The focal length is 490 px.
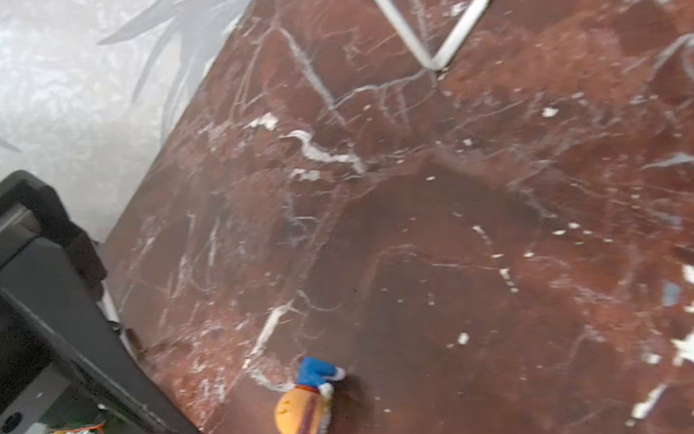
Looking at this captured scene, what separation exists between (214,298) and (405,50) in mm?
223

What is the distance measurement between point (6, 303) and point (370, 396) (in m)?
0.172

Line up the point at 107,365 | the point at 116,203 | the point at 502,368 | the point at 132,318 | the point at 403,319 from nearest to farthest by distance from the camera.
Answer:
the point at 107,365 < the point at 502,368 < the point at 403,319 < the point at 132,318 < the point at 116,203

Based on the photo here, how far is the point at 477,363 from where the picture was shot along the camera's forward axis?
0.222m

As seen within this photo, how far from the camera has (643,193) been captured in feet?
0.716

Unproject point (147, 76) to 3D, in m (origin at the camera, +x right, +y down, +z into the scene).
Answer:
(-0.269, -0.170, 0.670)

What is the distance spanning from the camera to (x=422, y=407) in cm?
22.6

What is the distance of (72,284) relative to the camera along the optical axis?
0.136 meters

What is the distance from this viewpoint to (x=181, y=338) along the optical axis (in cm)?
39.1

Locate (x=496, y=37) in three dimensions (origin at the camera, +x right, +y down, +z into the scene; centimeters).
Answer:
(8.4, -9.4, 32.3)

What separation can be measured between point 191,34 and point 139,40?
0.226 feet

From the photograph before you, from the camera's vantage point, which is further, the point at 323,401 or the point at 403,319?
the point at 403,319

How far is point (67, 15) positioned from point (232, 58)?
206 mm

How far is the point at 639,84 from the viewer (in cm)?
24.6

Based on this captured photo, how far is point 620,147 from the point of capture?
0.772 feet

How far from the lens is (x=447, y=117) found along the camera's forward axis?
31.5 cm

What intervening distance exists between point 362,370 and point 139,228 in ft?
1.323

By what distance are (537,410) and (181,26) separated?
0.641 meters

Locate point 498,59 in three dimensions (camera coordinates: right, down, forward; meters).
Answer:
(0.083, -0.080, 0.312)

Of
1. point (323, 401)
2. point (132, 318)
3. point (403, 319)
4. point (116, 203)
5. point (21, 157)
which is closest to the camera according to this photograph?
point (323, 401)

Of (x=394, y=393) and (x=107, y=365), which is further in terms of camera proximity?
(x=394, y=393)

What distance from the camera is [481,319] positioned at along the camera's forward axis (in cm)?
23.2

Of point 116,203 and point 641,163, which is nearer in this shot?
point 641,163
